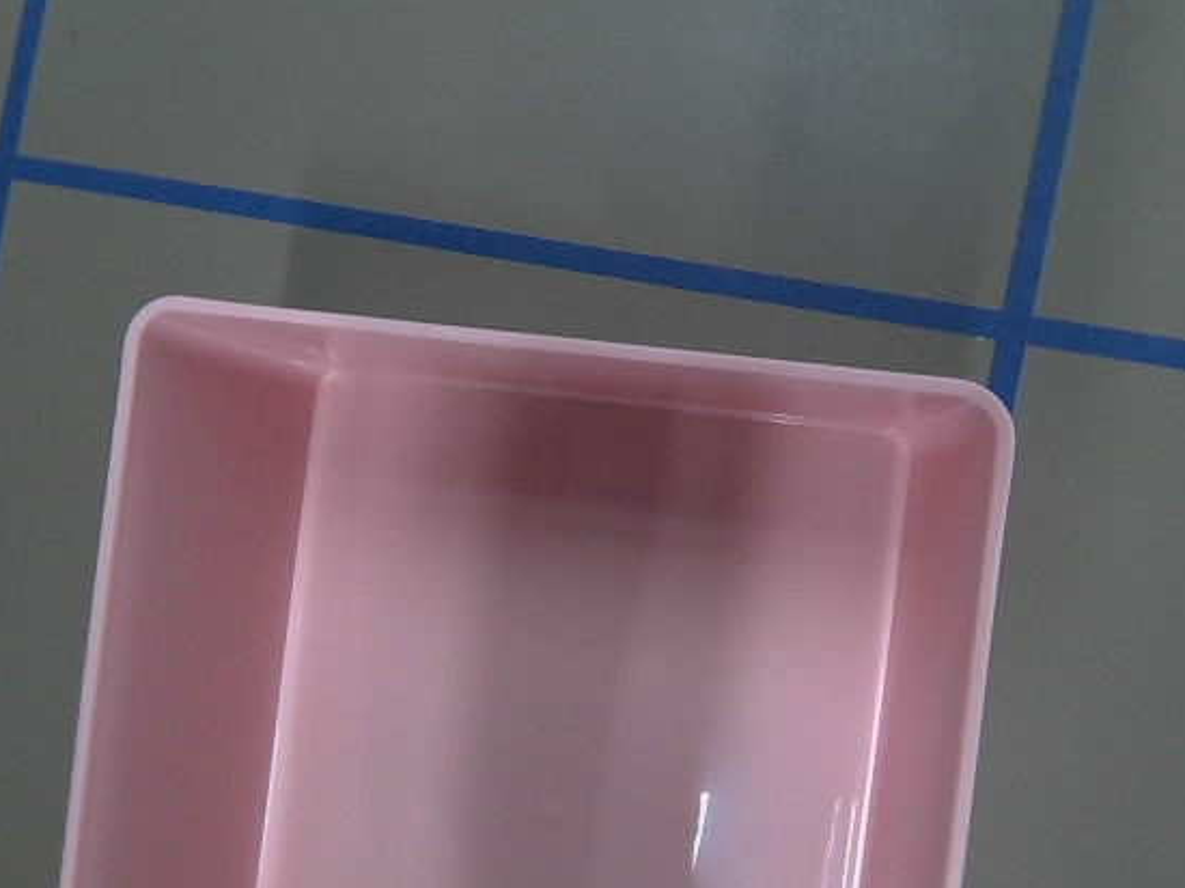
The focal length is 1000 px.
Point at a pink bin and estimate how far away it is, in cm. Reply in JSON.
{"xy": [511, 647], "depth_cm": 37.2}
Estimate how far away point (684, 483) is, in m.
0.362
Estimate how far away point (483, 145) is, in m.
0.379
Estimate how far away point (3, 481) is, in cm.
41.0
